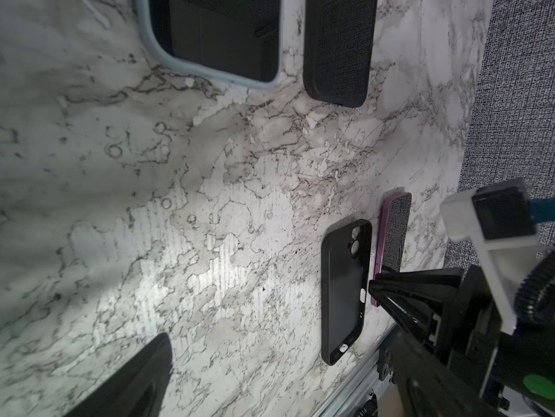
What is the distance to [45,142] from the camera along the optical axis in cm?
9.0

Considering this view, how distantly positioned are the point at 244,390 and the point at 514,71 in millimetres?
743

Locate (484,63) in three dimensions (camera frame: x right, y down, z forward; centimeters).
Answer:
(46.9, -30.6, 52.9)

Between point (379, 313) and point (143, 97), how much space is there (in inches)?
14.98

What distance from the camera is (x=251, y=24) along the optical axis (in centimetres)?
12.5

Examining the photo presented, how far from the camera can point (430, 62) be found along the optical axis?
311 millimetres

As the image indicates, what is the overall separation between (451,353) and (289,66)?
0.757 feet

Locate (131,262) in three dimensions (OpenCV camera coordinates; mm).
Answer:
(-73, 25, 115)

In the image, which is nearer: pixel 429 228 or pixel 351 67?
pixel 351 67

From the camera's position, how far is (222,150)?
0.14 meters

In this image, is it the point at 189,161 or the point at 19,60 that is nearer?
the point at 19,60

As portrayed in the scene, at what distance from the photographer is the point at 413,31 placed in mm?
265

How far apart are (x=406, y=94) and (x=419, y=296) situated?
0.720 feet

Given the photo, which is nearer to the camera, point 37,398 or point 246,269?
point 37,398

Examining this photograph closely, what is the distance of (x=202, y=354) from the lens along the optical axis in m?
0.15

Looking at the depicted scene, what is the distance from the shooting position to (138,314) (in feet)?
0.40

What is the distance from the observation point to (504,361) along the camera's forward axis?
15.7cm
